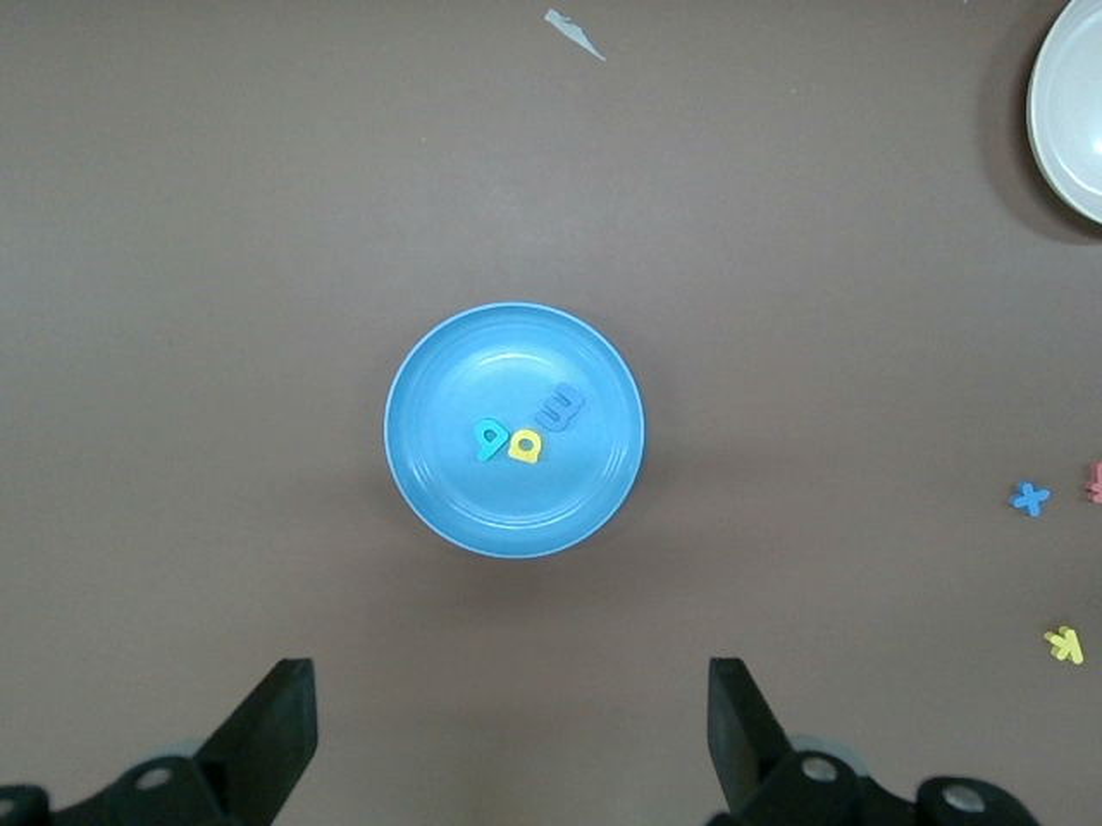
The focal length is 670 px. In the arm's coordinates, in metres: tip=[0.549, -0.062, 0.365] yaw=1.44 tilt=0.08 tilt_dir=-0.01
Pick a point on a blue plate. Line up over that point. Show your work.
Blue plate: at (448, 467)
Where the gripper would land: (538, 424)
Offset right in the picture ≈ -0.071 m
Offset up in the picture ≈ -0.033 m
Picture right, in the arm's axes = (cos(yaw), sin(yaw)) = (cos(1.44), sin(1.44)) = (0.130, 0.991)
Picture up, in the arm's axes = (-sin(yaw), cos(yaw)) = (-0.991, 0.130)
Move = offset right · picture right + offset up · picture up = -0.071 · (0.130, 0.991) + (-0.033) · (-0.991, 0.130) = (0.023, -0.075) m
New position = tip + move = (0.549, -0.062) + (0.023, -0.075) = (0.572, -0.137) m
Length of the move = √(0.023² + (-0.075)²) = 0.078 m
Lined up already (within 0.02 m)? 0.078 ≥ 0.02, so no
